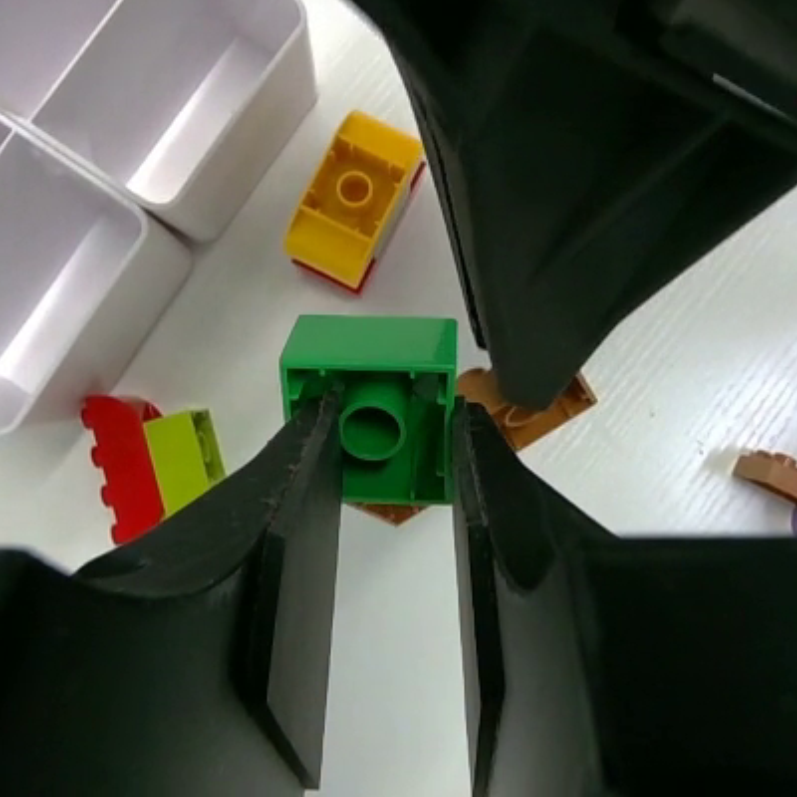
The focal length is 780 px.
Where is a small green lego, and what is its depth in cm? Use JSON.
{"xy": [393, 363], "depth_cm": 13.7}
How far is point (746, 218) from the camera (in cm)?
13.8
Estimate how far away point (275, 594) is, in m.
0.082
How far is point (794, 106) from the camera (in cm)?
11.7
